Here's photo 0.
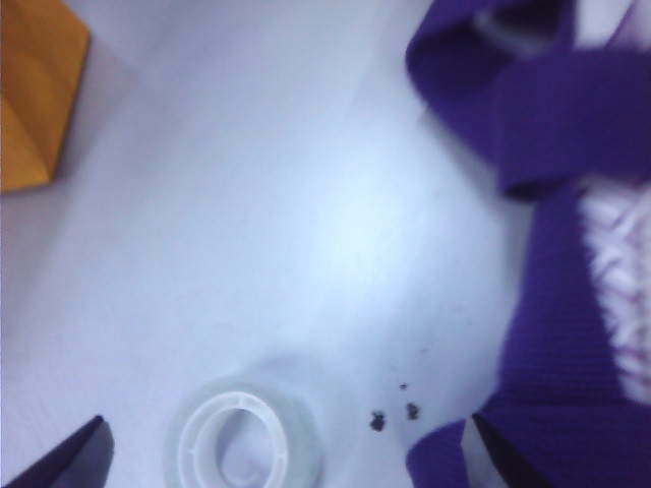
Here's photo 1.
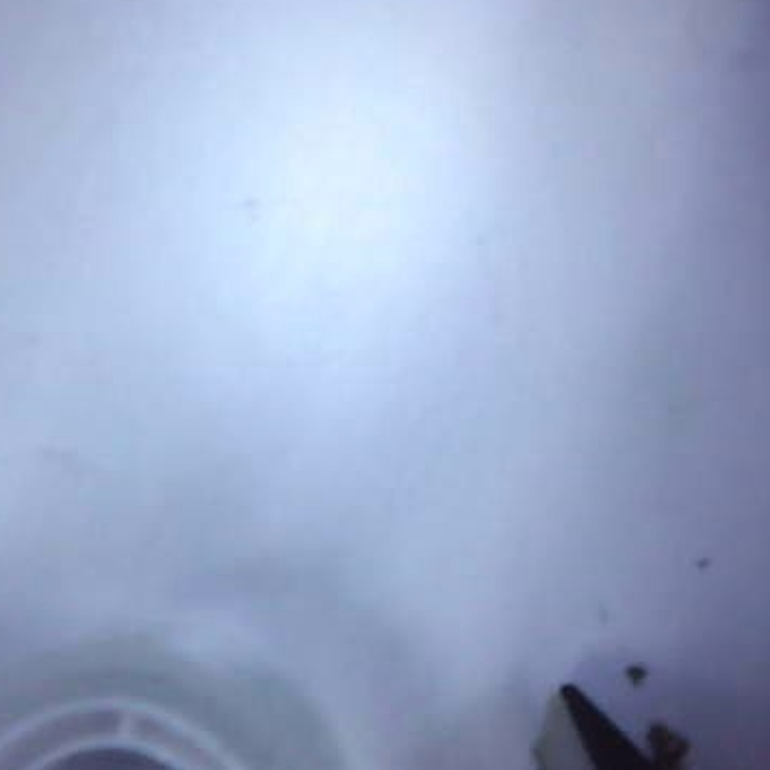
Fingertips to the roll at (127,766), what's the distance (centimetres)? 1.5 centimeters
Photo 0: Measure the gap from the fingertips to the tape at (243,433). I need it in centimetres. 7.5 centimeters
